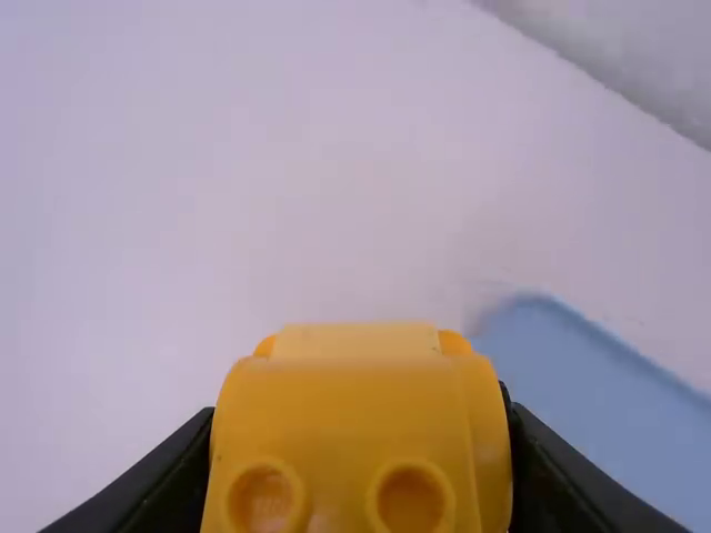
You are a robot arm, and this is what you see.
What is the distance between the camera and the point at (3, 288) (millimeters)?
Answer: 209 mm
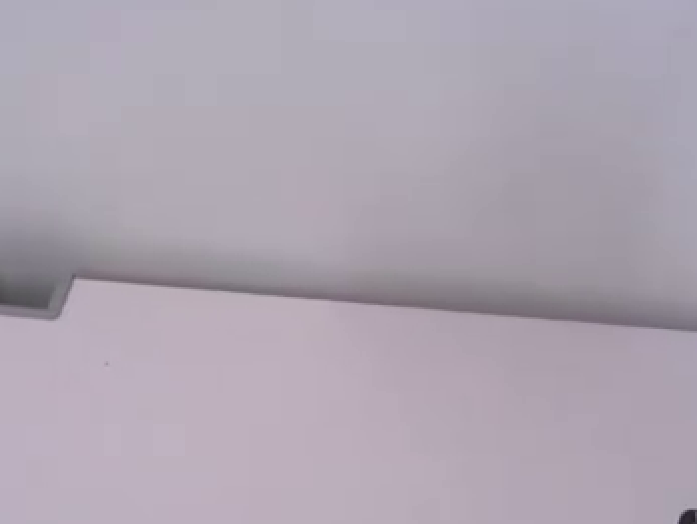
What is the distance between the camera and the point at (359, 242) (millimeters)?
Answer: 446 mm
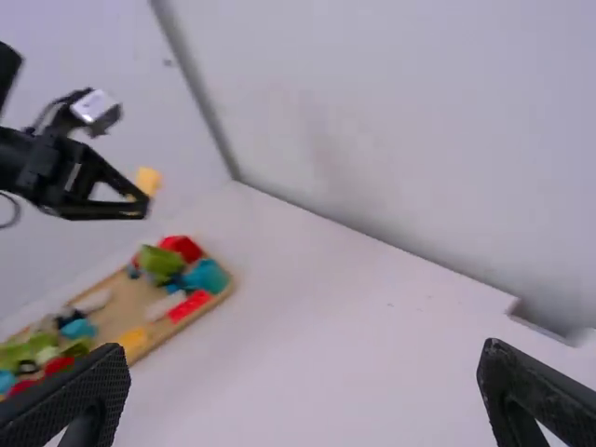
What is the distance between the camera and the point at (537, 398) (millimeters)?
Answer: 71 mm
